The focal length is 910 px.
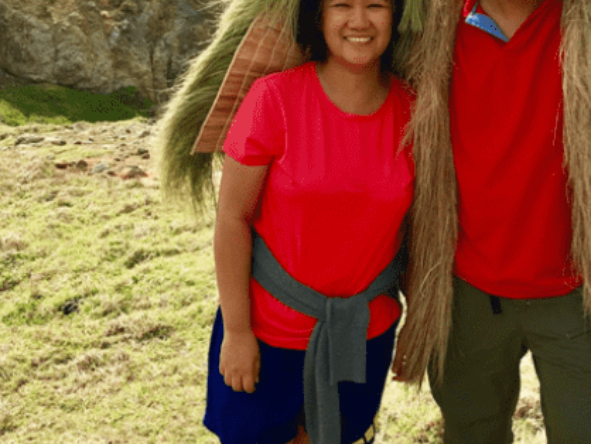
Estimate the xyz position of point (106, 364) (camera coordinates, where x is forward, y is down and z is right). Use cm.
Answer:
(578, 85, -110)

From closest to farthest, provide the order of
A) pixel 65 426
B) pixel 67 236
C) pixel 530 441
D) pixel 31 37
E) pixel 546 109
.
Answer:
pixel 546 109 < pixel 530 441 < pixel 65 426 < pixel 67 236 < pixel 31 37

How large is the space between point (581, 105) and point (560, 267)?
1.68 ft

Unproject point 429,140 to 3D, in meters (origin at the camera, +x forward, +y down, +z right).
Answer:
(2.71, -0.24, 0.40)

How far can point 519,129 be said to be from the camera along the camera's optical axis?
269cm

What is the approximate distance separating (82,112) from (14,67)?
287cm

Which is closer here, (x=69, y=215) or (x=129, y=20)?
(x=69, y=215)

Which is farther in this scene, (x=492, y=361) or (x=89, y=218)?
(x=89, y=218)

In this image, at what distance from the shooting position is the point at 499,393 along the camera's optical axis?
116 inches

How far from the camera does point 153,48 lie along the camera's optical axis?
28.9m

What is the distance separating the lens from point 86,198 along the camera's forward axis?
8.61m

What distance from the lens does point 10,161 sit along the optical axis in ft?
31.7

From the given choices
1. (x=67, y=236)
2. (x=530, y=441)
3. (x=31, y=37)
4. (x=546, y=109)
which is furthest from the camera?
(x=31, y=37)

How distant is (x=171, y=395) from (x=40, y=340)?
1.31 metres

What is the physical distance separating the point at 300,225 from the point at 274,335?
0.36m

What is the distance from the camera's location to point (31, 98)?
26591mm

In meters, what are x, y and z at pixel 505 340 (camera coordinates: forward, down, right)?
(2.84, 0.38, 0.66)

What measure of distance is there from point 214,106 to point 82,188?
6.17 metres

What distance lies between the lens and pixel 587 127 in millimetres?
2580

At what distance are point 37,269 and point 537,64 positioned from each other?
5.34m

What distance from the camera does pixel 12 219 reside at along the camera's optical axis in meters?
8.25

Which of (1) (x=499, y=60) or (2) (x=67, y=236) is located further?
(2) (x=67, y=236)

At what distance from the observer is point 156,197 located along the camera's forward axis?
8665mm
